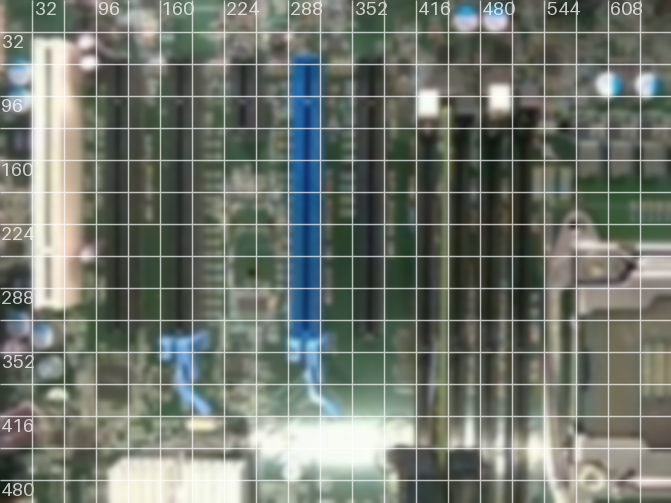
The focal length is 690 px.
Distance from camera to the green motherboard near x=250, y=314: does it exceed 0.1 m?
Yes

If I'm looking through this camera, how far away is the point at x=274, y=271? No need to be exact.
~0.23 m

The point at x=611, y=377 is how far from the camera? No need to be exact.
~0.22 m

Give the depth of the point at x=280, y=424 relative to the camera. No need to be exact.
~0.23 m

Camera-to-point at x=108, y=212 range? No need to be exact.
~0.23 m

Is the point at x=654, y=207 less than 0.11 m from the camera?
No

